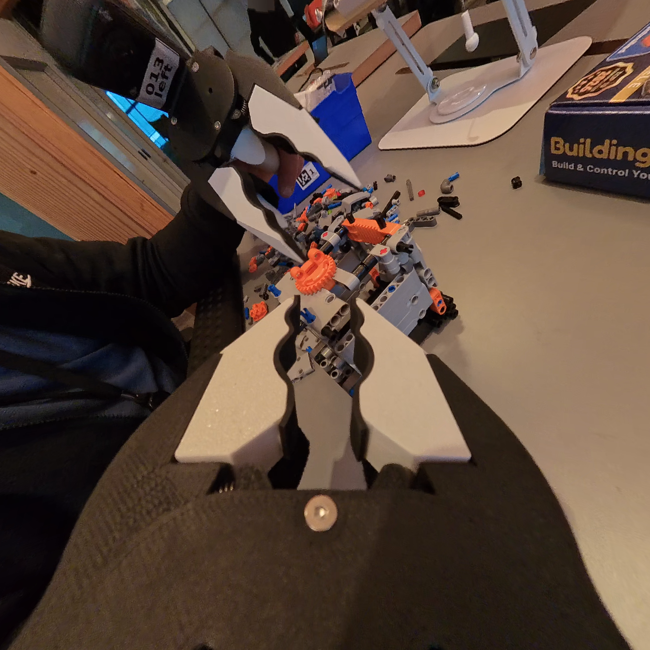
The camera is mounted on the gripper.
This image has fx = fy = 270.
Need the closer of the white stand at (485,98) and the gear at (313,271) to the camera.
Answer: gear
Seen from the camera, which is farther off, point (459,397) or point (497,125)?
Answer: point (497,125)
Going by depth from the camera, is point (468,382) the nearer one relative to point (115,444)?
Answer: Yes.
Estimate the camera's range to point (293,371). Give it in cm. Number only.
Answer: 27.4
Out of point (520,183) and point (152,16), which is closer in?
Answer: point (520,183)
